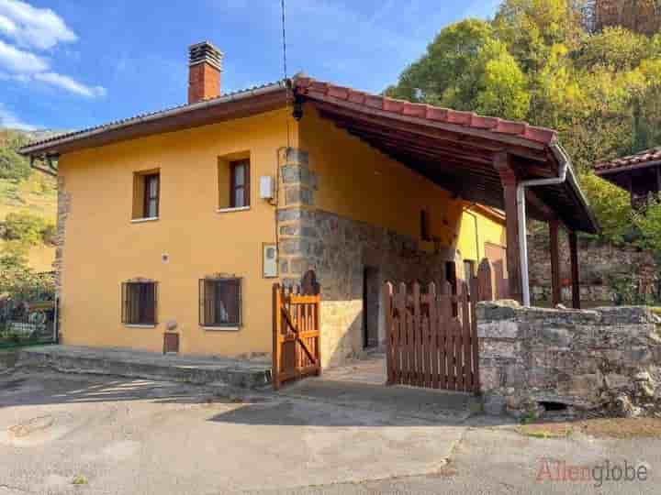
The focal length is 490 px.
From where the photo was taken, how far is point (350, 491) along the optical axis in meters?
3.46

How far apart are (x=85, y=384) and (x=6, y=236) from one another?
26.2 metres

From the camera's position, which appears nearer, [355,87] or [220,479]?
[220,479]

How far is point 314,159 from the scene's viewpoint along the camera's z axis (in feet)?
27.3

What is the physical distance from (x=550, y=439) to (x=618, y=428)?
2.36ft

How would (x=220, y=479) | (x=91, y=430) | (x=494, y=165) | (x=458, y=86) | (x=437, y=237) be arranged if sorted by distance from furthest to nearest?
1. (x=458, y=86)
2. (x=437, y=237)
3. (x=494, y=165)
4. (x=91, y=430)
5. (x=220, y=479)

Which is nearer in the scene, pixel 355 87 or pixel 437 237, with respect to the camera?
pixel 355 87

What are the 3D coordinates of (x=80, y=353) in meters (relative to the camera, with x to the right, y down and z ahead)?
(-4.54, 1.92, 8.86)

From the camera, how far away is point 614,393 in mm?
4910

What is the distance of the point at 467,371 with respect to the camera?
19.1 feet

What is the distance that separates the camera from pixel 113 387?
7.22 meters

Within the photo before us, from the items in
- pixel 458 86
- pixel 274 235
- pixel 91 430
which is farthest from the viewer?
pixel 458 86

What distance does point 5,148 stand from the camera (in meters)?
40.4

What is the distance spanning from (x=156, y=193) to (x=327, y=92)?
182 inches

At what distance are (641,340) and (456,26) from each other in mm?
31255

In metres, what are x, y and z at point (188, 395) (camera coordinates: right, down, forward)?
(-1.90, 1.98, 6.54)

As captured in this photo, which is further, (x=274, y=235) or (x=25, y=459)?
(x=274, y=235)

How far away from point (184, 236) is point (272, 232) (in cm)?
197

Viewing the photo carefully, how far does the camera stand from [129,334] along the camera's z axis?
9.43 m

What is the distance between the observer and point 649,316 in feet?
16.0

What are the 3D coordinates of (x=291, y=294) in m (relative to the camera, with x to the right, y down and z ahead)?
(-0.54, 0.66, 6.80)

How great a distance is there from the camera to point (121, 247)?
977cm

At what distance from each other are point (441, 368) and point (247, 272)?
144 inches
